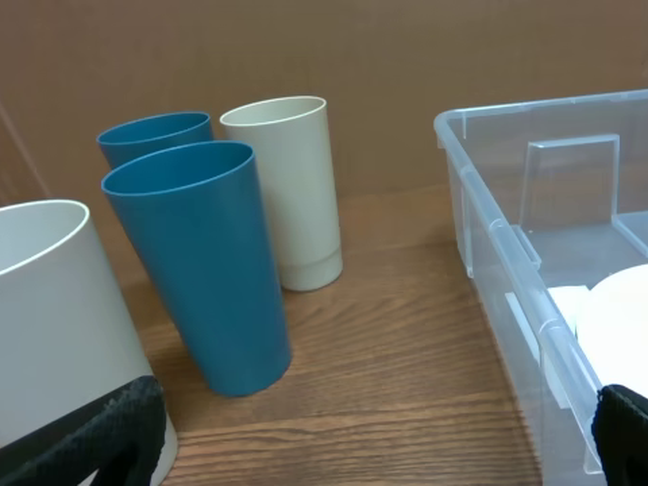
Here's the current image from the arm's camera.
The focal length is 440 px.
Input: Compute the depth of the container seen at (593, 195) in camera coordinates.
A: 88 centimetres
B: 46 centimetres
C: 324 centimetres
D: 169 centimetres
Output: B
Input: The blue cup seen at (182, 193): how long?
A: 8 centimetres
B: 18 centimetres
Output: B
Input: Planning a pinch grasp on the blue cup seen at (182, 193): how wide is it?
A: 7 centimetres
B: 24 centimetres
C: 44 centimetres
D: 13 centimetres
Output: A
